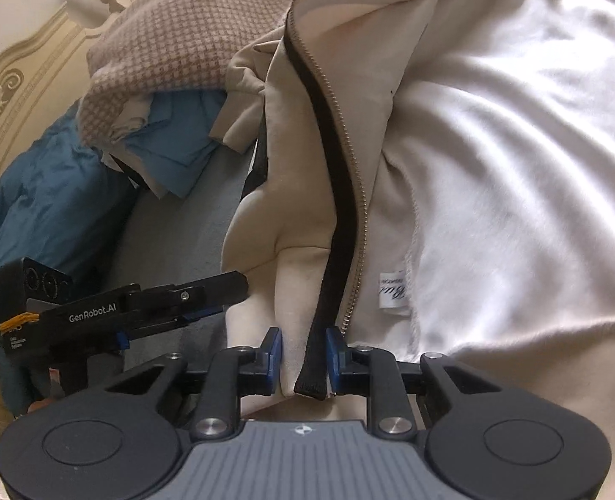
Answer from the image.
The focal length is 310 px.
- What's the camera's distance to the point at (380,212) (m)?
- approx. 0.191 meters
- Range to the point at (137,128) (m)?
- approx. 0.372 meters
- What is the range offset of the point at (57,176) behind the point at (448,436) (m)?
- approx. 0.469 meters
